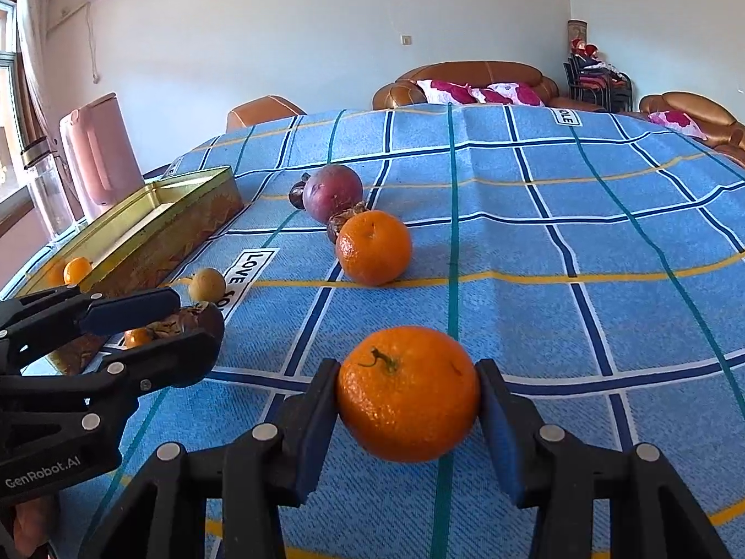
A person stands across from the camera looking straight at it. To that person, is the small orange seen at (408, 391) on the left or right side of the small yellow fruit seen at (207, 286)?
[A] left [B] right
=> [A] left
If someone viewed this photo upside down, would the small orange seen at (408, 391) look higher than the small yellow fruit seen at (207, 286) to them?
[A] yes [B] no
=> [A] yes
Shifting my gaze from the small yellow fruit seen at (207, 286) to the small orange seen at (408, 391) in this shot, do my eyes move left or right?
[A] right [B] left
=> [A] right
